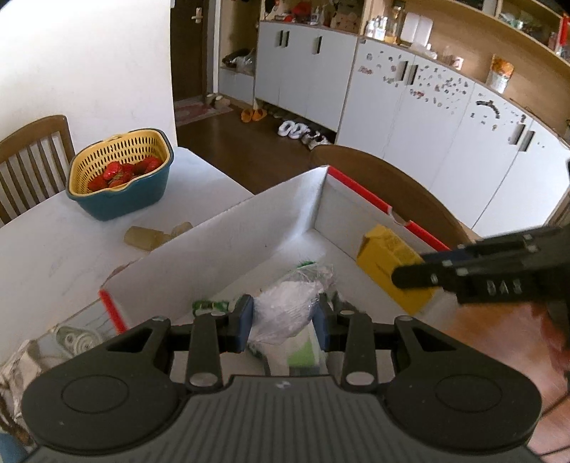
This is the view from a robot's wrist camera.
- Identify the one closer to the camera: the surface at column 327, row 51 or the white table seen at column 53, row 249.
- the white table seen at column 53, row 249
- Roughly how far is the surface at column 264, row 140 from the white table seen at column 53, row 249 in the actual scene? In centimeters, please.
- 201.4 centimeters
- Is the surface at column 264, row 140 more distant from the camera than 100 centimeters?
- yes
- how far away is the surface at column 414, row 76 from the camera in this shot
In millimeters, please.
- 1287 millimeters
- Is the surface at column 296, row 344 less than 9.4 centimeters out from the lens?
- no
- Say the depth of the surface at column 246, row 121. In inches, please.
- 93.5 inches
